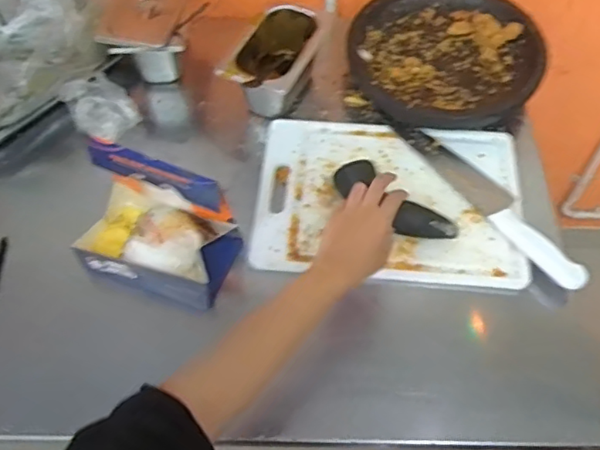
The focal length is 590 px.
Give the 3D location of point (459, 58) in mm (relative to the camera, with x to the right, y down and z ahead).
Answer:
(244, -255, 890)

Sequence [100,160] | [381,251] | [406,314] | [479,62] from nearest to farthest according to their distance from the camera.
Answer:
[381,251] < [100,160] < [479,62] < [406,314]

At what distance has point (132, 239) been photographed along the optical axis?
707 millimetres

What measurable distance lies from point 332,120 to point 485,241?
0.297 metres

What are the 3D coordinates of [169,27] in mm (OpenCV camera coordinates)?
(-195, -295, 876)

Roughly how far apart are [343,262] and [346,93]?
407 millimetres

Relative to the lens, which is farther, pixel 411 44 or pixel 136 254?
pixel 411 44

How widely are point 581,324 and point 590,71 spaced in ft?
3.193

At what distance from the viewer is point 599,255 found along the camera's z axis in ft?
5.934

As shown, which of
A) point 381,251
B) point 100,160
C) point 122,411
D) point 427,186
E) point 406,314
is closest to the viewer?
point 122,411

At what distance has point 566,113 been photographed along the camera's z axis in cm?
123.1

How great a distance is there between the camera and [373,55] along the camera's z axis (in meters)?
0.879

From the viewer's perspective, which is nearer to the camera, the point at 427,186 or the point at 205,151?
the point at 427,186

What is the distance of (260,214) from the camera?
76.9cm

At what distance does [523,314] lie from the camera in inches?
73.52

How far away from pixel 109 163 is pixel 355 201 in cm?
28.8

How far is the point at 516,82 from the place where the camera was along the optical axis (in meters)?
0.844

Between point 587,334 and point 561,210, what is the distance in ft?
1.844

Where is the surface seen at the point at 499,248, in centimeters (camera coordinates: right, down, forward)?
(25.2, 2.9, 74.0)

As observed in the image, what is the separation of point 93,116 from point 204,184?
317 millimetres

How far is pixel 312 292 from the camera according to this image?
1.815 ft

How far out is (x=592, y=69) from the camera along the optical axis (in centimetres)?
114.6

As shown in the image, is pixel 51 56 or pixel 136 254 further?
pixel 51 56
